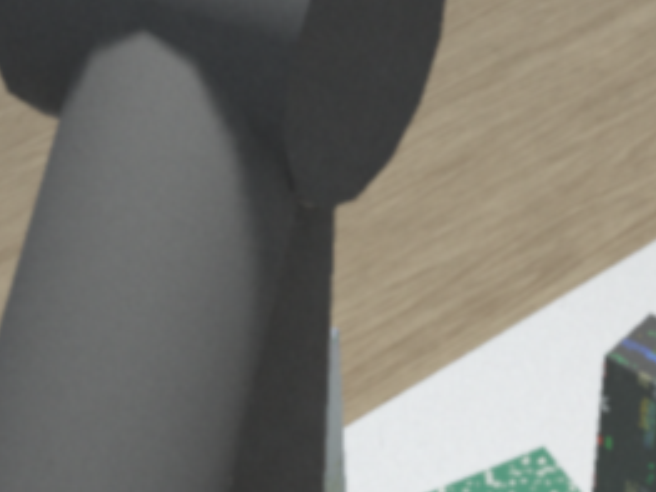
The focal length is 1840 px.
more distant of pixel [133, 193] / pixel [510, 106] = Pixel [510, 106].
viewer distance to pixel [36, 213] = 0.313 m.
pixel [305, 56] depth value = 0.304 m.
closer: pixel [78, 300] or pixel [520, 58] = Pixel [78, 300].
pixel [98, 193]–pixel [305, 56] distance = 0.041 m.
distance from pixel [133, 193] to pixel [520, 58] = 2.525 m.
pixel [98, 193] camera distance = 0.301 m.
